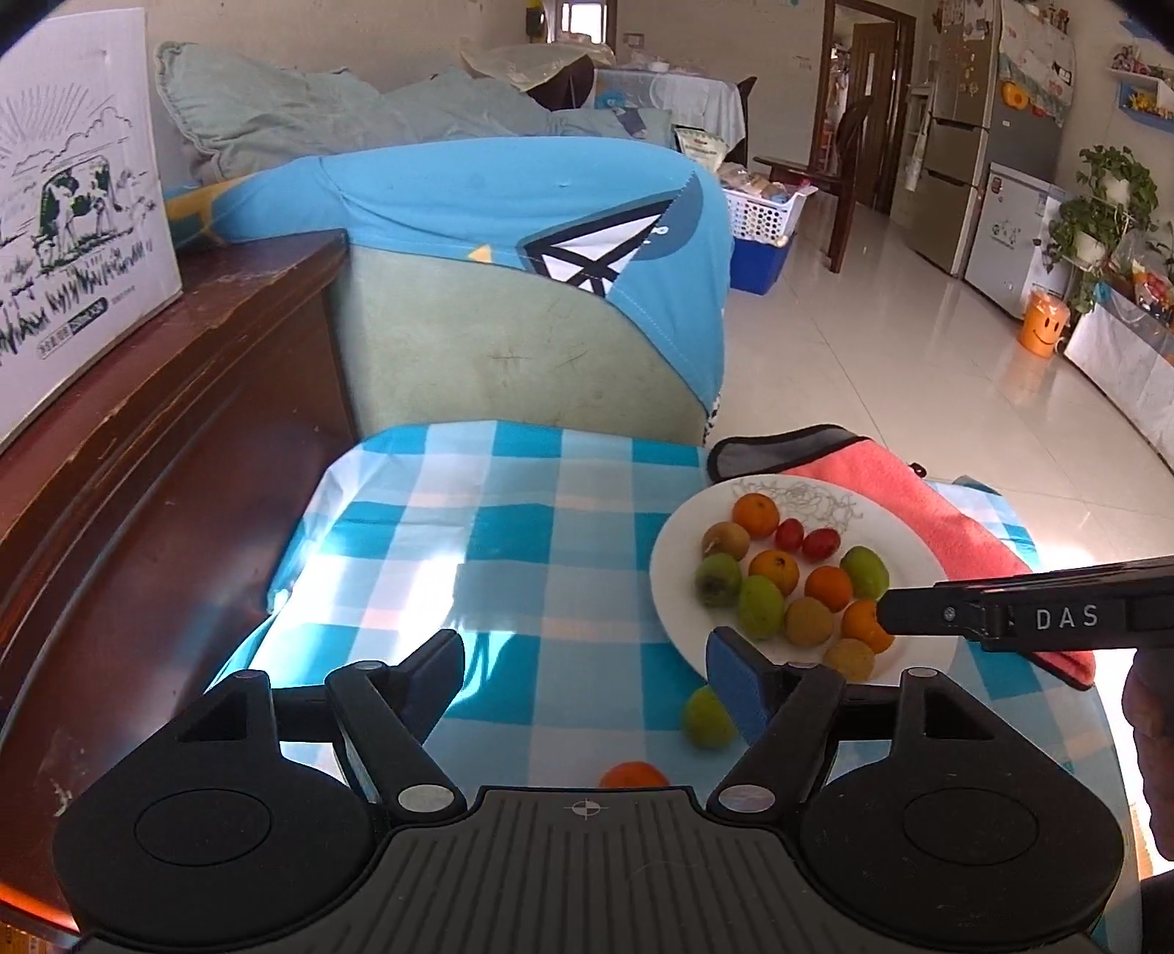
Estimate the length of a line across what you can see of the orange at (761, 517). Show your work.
Real size ≈ 3.1 cm
Edges: (739, 499), (775, 529)
Size in pixels = √((775 - 739)² + (529 - 499)²) = 47 px
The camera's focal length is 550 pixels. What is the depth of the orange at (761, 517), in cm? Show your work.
Depth = focal length × real size / size in pixels = 550 × 3.1 / 47 = 36.3 cm
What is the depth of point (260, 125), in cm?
43.8
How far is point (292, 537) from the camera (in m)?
0.352
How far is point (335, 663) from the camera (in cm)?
28.1
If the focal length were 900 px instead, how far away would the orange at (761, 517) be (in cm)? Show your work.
Depth = focal length × real size / size in pixels = 900 × 3.1 / 47 = 59.4 cm
